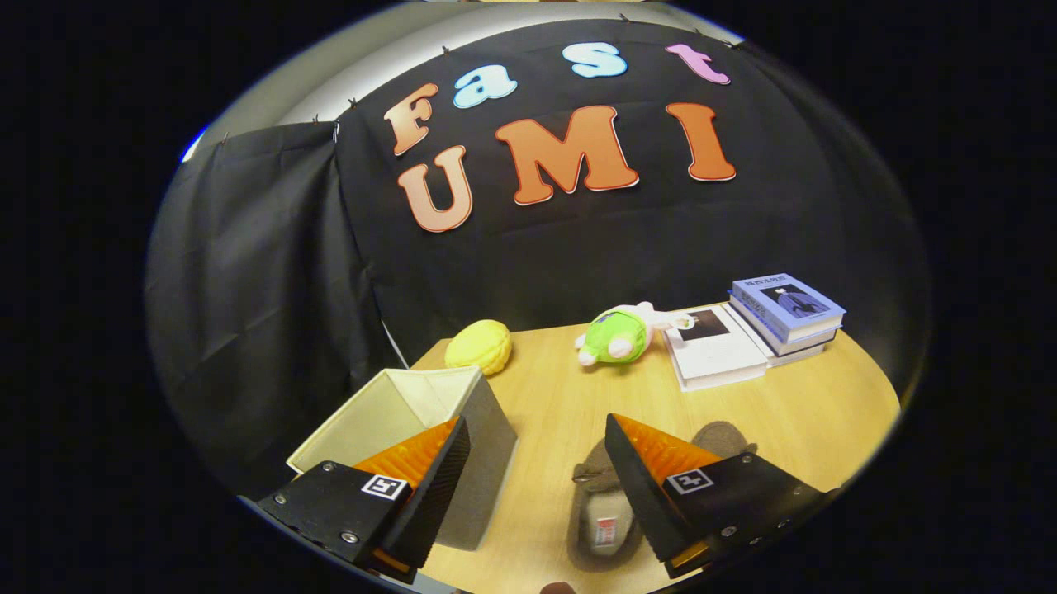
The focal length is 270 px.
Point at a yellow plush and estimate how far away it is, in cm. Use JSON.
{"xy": [479, 347], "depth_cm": 58.0}
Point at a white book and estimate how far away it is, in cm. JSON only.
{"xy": [717, 357], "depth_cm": 38.7}
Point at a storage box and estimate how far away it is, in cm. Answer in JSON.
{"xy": [405, 401], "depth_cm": 40.8}
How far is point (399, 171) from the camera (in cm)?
78.2
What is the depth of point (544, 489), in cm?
27.5
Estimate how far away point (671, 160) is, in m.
0.570
